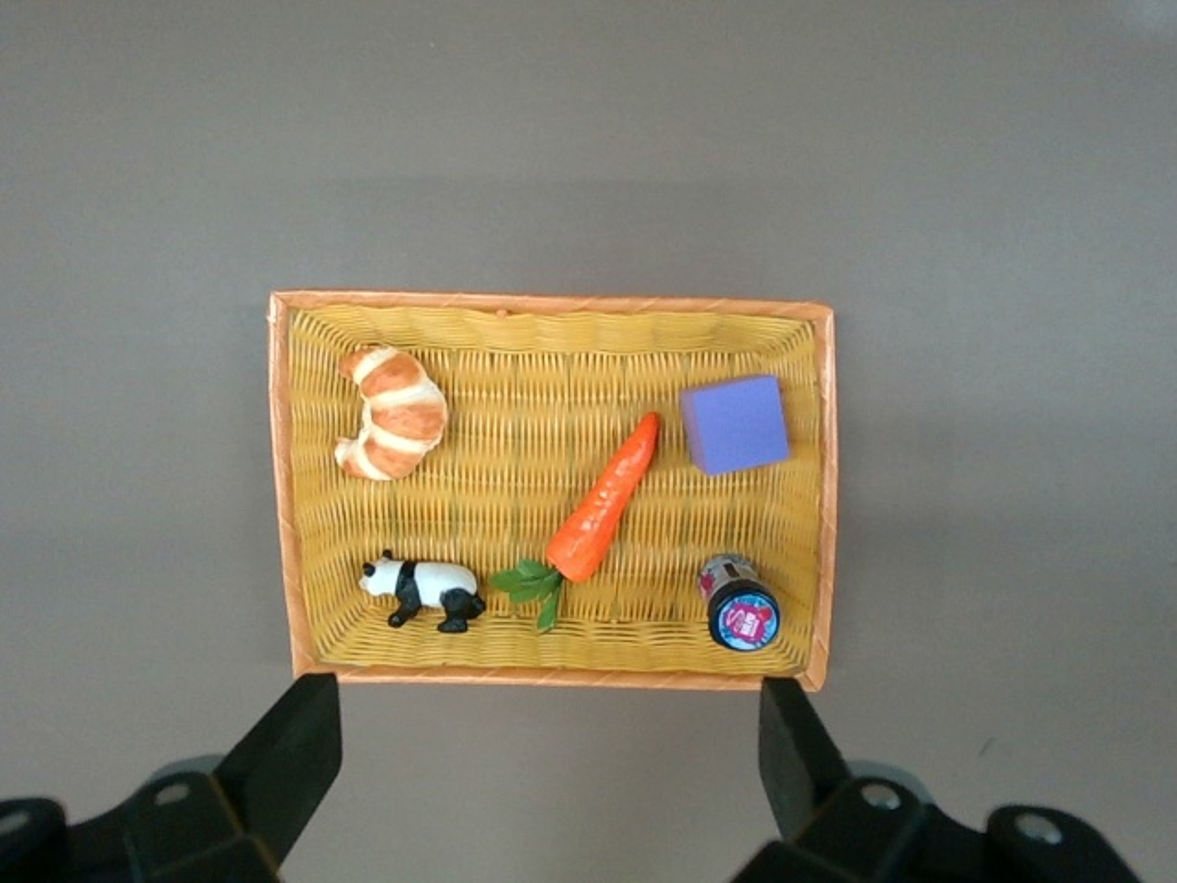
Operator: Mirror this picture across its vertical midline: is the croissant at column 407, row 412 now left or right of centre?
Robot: Right
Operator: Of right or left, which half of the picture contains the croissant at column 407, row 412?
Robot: Left
